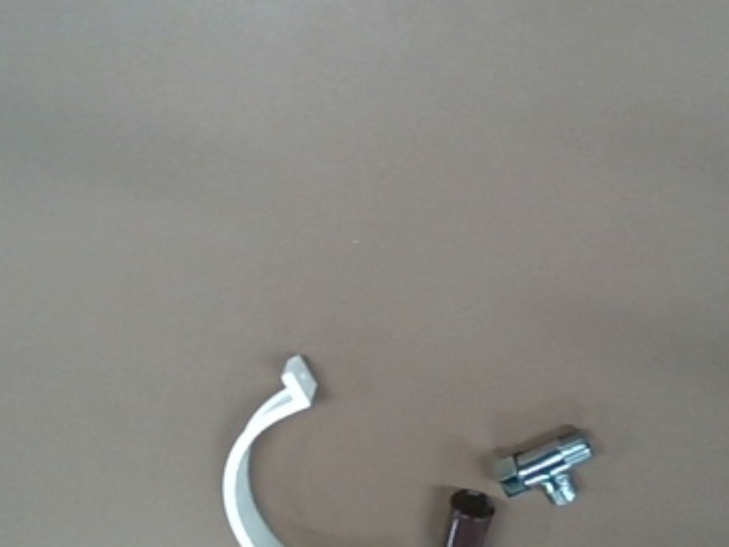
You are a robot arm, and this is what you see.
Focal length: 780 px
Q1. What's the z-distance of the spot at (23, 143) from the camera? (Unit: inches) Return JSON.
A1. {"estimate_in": 19.2}

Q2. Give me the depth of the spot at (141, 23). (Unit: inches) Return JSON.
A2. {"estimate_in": 17.8}

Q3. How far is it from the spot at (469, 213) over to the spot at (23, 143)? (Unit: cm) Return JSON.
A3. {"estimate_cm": 27.2}

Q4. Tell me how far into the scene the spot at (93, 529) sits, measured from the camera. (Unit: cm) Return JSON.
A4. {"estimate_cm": 56.5}

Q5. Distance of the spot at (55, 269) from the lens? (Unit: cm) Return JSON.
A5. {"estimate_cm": 50.8}

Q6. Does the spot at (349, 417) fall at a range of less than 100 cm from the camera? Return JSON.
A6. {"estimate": true}

